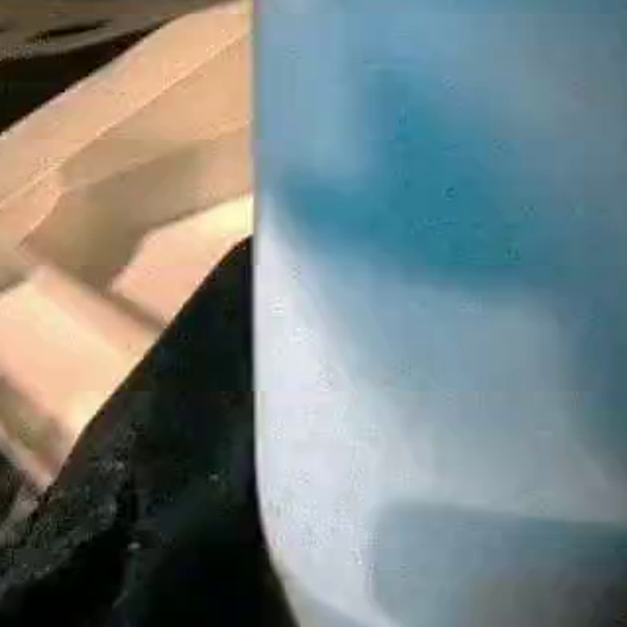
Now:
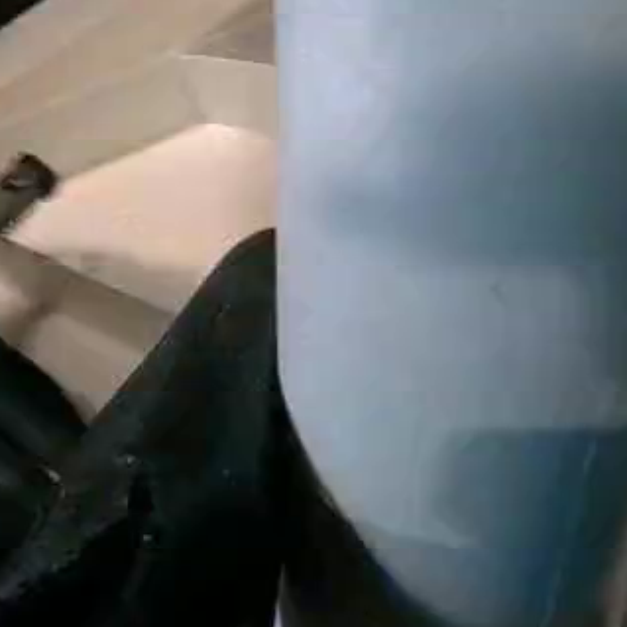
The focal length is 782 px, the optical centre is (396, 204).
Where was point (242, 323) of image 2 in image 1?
on the gripper
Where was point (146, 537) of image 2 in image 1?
on the gripper
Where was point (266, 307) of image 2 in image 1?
on the gripper
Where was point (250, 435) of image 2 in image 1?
on the gripper
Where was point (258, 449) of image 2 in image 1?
on the gripper
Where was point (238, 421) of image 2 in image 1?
on the gripper
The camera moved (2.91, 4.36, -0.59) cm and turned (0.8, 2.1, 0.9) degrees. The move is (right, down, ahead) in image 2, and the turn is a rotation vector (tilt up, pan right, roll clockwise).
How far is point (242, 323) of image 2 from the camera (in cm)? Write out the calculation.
Same point in image 1: it moves with the camera, so can't triangulate
Depth by eye ≈ 7.9 cm
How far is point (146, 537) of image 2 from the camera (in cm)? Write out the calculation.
Same point in image 1: it moves with the camera, so can't triangulate
Depth by eye ≈ 5.9 cm
